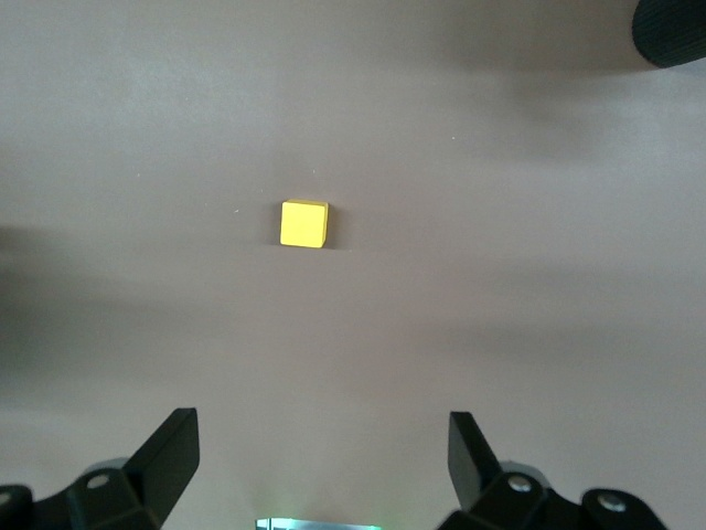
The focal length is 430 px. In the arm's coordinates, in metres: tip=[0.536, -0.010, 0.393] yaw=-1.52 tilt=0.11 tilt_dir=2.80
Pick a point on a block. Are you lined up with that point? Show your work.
Block: pixel (303, 224)
Spot straight below the gripper: (356, 247)
Gap right in the image ≈ -0.059 m
Gap up in the image ≈ 0.036 m
Image right, in the arm's axes = (cos(yaw), sin(yaw)) = (cos(-1.52), sin(-1.52)) = (0.051, -0.999)
Image up, in the arm's axes = (-sin(yaw), cos(yaw)) = (0.999, 0.051)
Move = gap right · image right + gap up · image up = -0.059 · (0.051, -0.999) + 0.036 · (0.999, 0.051) = (0.033, 0.061) m
Target = tip + move = (0.536, -0.010) + (0.033, 0.061) = (0.569, 0.051) m
Length of the move = √(0.033² + 0.061²) = 0.069 m
Lined up (within 0.02 m)? 0.069 ≥ 0.02, so no
